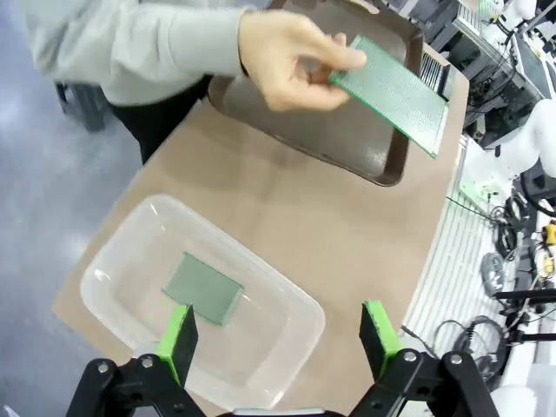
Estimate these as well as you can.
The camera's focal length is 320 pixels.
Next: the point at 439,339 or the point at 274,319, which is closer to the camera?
point at 274,319
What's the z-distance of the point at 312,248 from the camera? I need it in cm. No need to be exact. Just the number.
58
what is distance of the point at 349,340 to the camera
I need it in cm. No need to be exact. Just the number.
55
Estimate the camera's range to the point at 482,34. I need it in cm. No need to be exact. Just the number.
134
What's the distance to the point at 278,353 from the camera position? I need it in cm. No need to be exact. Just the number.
50
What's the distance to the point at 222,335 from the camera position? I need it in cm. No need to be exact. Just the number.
49
